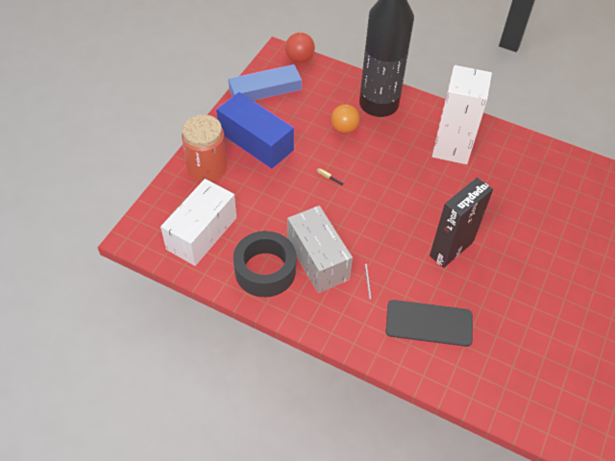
From where this photo was taken, how far away is the jar at (204,148)?
Options: 2.3 m | 1.4 m
1.4 m
Is the box at (460,222) less than 0.6 m out from the lens?
Options: No | Yes
No
If I drew a straight line from the jar at (204,148) to the box at (460,222), how long would it be?
Options: 1.0 m | 0.5 m
0.5 m
Now find how far point (510,249) is from point (187,138).
Options: 0.1 m | 0.4 m | 0.6 m | 0.2 m
0.6 m
Out of point (403,52) and point (245,336), which is closer in?
Options: point (403,52) | point (245,336)
point (403,52)
closer to camera: the phone at (430,323) or point (169,2)?
Options: point (169,2) | the phone at (430,323)
the phone at (430,323)
please estimate depth for point (547,427)
Options: 1.2 m | 0.6 m | 0.3 m
1.2 m
